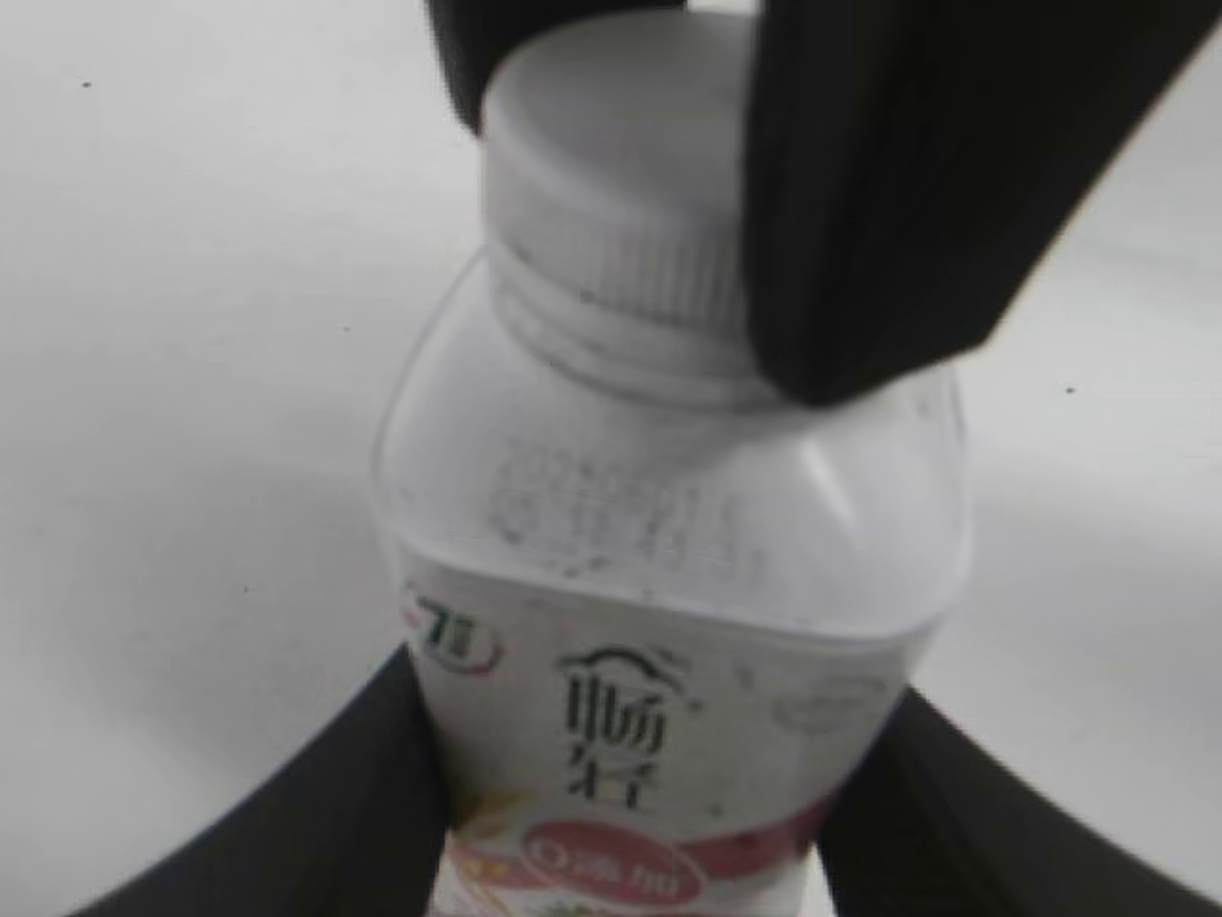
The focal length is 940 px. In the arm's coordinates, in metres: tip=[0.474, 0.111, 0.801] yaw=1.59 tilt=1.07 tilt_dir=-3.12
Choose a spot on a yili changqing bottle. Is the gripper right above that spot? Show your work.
Yili changqing bottle: pixel (671, 633)
Going straight down, the gripper lands at: (628, 674)
Gap right in the picture: about 0.004 m
Gap up in the picture: about -0.017 m (as if seen from straight overhead; perspective puts the point's pixel above the landing spot)
Picture right, in the arm's axes = (cos(yaw), sin(yaw)) = (cos(1.59), sin(1.59)) = (-0.019, 1.000)
Picture up, in the arm's axes = (-sin(yaw), cos(yaw)) = (-1.000, -0.019)
Move = gap right * picture right + gap up * picture up = 0.004 * (-0.019, 1.000) + (-0.017) * (-1.000, -0.019) = (0.017, 0.004) m
Goal = tip + move = (0.474, 0.111) + (0.017, 0.004) = (0.491, 0.115) m
Distance to move = sqrt(0.017^2 + 0.004^2) = 0.017 m
Lined up (within 0.02 m)? 0.017 < 0.02, so yes
